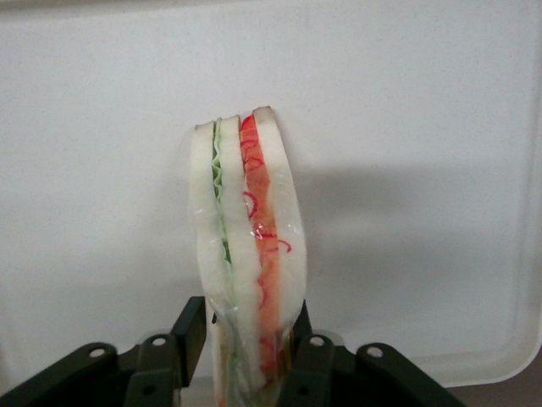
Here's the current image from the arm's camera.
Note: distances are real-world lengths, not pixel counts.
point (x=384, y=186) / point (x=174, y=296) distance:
155 mm
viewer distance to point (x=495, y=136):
199 mm
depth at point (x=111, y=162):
197 mm
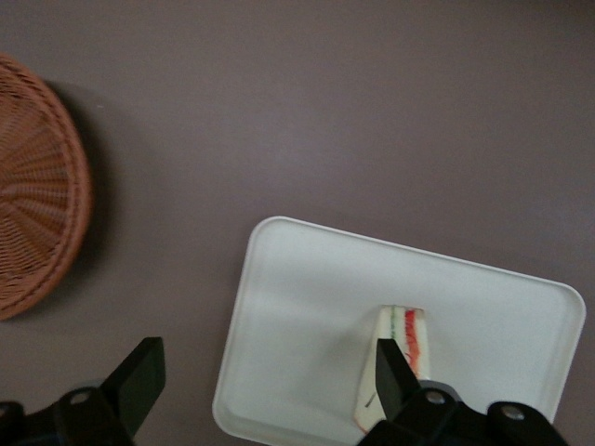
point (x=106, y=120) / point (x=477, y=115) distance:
419 mm
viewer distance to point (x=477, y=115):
394 mm
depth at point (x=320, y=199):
409 mm
